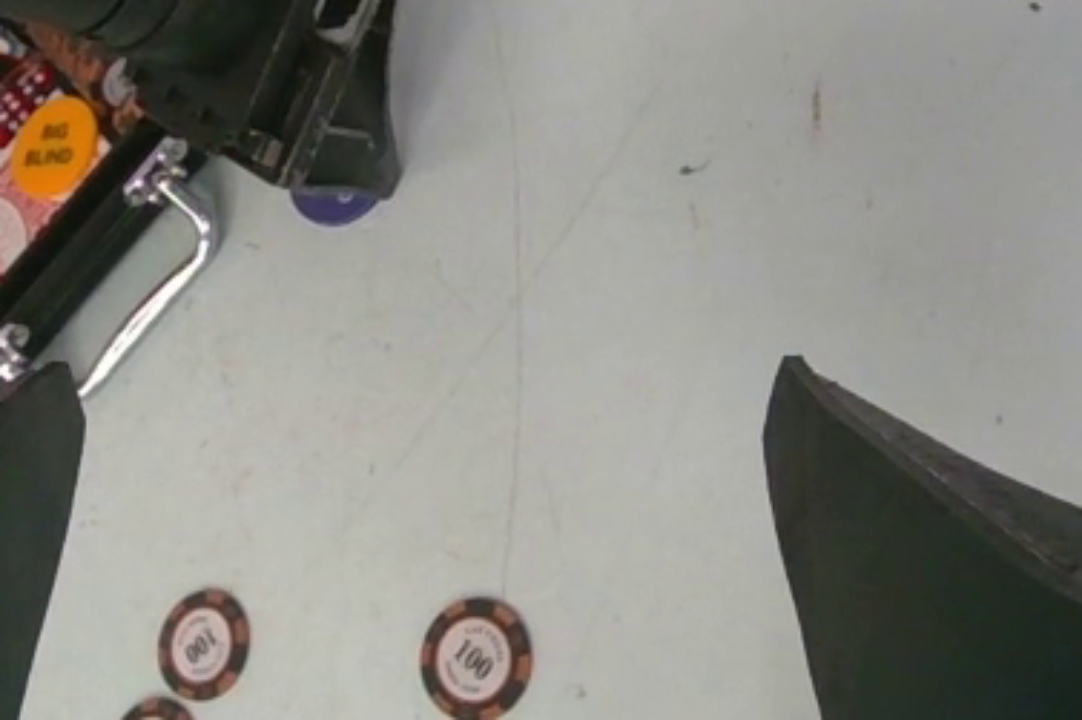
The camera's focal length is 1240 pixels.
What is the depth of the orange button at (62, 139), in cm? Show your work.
Actual size: about 4.9 cm
Endpoints: (23, 192), (88, 105)
Apparent size = sqrt((88 - 23)^2 + (192 - 105)^2) = 109 px
Distance from the camera = focal length * actual size / apparent size = 1240 * 4.9 / 109 = 55.7 cm
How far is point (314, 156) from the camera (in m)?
0.443
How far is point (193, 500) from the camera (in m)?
0.490
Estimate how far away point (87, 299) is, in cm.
54.8
